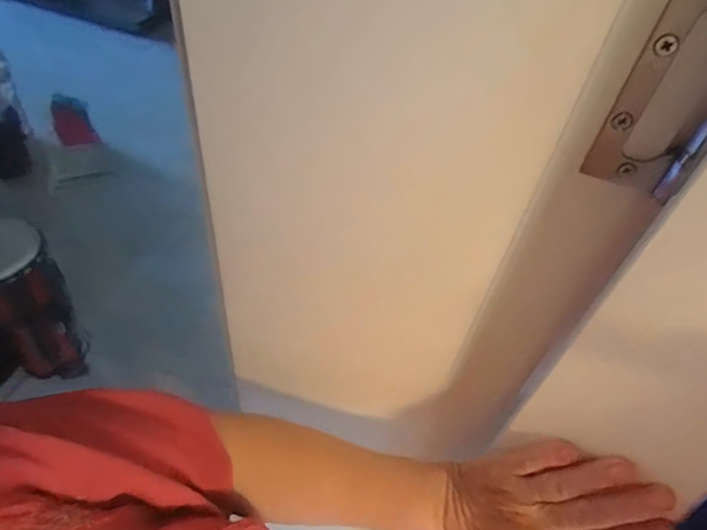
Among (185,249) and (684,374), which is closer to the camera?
(684,374)

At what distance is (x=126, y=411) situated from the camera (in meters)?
0.347

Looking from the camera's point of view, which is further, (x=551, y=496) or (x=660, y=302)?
(x=551, y=496)

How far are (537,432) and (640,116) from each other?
208mm

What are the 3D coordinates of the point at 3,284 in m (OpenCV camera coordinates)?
(-0.880, 0.050, 1.247)

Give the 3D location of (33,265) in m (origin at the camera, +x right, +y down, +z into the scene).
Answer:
(-0.801, 0.001, 1.244)

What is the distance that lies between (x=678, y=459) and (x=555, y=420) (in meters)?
0.068

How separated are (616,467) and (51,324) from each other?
1527 mm

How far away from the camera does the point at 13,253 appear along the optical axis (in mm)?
1240

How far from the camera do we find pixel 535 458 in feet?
1.086

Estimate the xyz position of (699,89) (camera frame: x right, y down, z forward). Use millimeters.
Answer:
(152, -77, 214)

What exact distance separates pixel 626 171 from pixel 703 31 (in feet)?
0.222

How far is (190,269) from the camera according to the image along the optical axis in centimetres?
189.6

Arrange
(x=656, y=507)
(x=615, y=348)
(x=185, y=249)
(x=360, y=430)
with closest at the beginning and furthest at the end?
(x=615, y=348)
(x=656, y=507)
(x=360, y=430)
(x=185, y=249)

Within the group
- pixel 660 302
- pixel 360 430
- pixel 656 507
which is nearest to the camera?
pixel 660 302

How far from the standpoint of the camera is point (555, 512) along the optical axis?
318mm

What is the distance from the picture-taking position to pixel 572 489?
31.1 centimetres

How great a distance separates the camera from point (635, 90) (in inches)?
8.73

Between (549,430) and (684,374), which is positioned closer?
(684,374)

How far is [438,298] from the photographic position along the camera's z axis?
26.31 inches

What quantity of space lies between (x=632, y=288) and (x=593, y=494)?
15.3cm

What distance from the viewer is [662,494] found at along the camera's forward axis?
0.282 m
